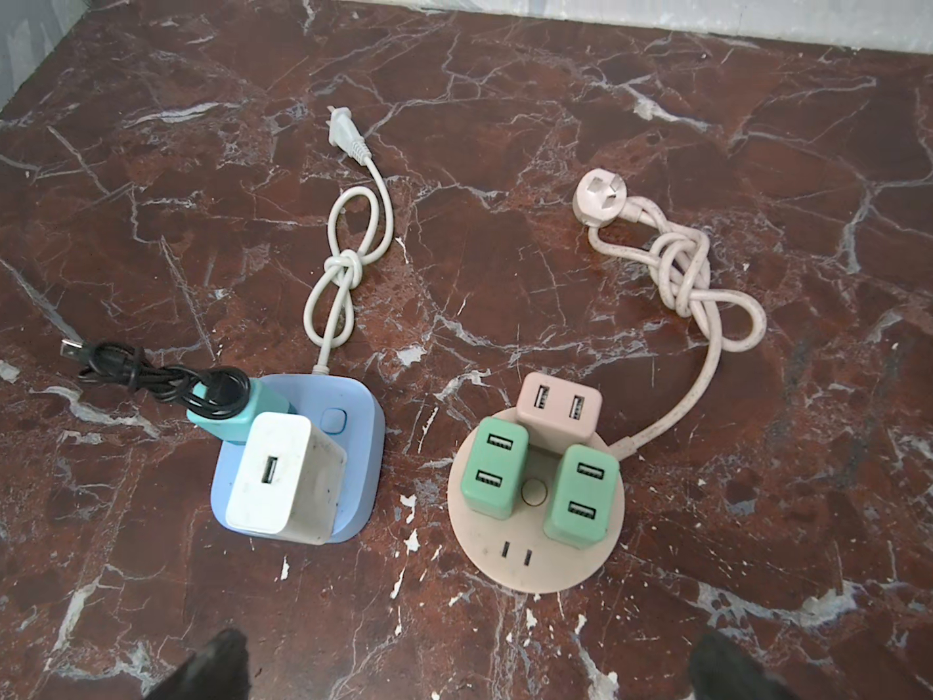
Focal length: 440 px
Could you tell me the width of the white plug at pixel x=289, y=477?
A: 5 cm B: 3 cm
A
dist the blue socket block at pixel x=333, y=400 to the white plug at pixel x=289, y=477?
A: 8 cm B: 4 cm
A
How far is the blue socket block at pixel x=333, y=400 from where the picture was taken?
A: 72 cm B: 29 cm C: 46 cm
B
